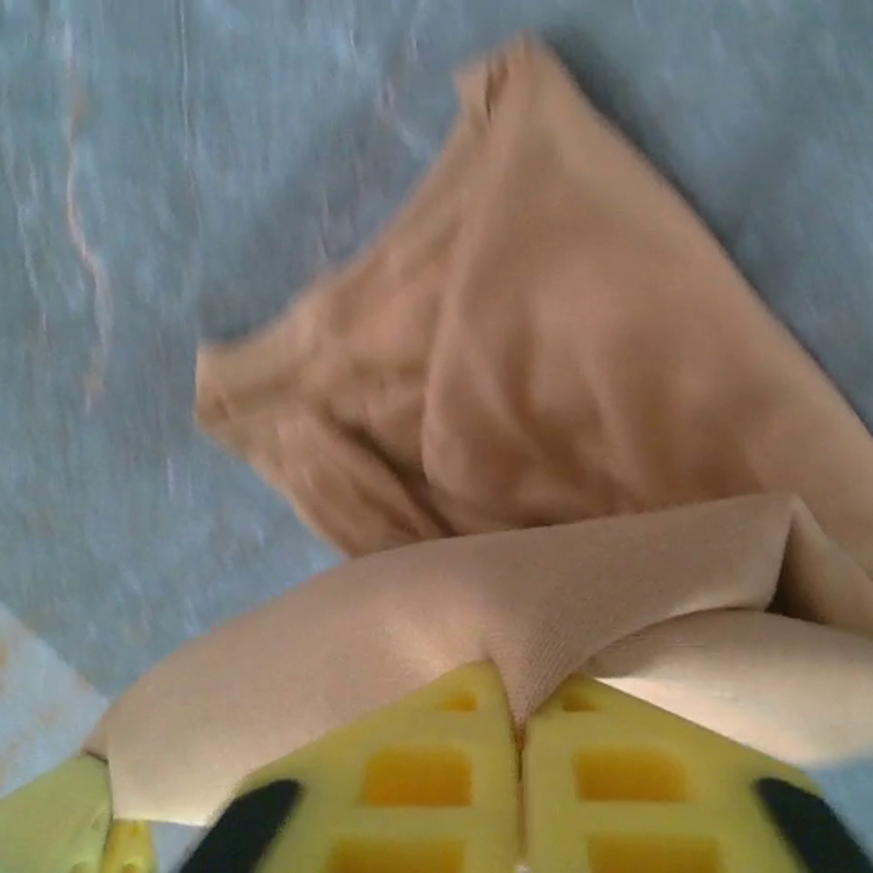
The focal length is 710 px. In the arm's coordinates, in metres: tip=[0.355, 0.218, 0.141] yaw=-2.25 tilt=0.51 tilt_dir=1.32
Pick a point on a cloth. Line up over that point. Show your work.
Cloth: pixel (542, 386)
Spot straight below the gripper: (729, 330)
Error right in the image ≈ -0.047 m
Error up in the image ≈ -0.028 m
Image right, in the arm's axes = (cos(yaw), sin(yaw)) = (cos(-2.25), sin(-2.25)) = (-0.628, -0.778)
Image up, in the arm's axes = (-sin(yaw), cos(yaw)) = (0.778, -0.628)
Move = error right · image right + error up · image up = -0.047 · (-0.628, -0.778) + (-0.028) · (0.778, -0.628) = (0.008, 0.054) m
Target = tip + move = (0.355, 0.218) + (0.008, 0.054) = (0.363, 0.272) m
Distance to move = √(0.008² + 0.054²) = 0.055 m
Lined up before the move (within 0.02 m)? 0.055 ≥ 0.02, so no
